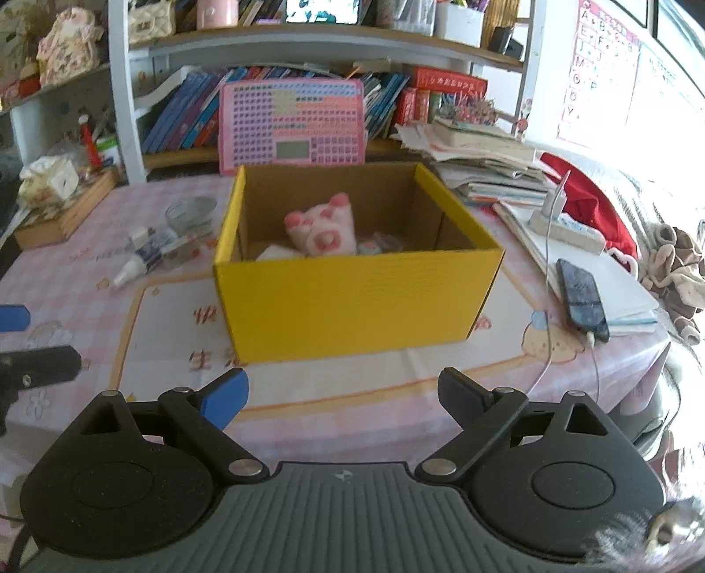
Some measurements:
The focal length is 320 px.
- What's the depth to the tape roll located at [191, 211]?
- 19.0 in
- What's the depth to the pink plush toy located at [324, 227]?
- 14.6 in
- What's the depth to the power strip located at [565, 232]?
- 19.9 in
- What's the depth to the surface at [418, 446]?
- 10.3 in
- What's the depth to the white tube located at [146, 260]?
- 14.9 in
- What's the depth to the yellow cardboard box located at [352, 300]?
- 10.5 in
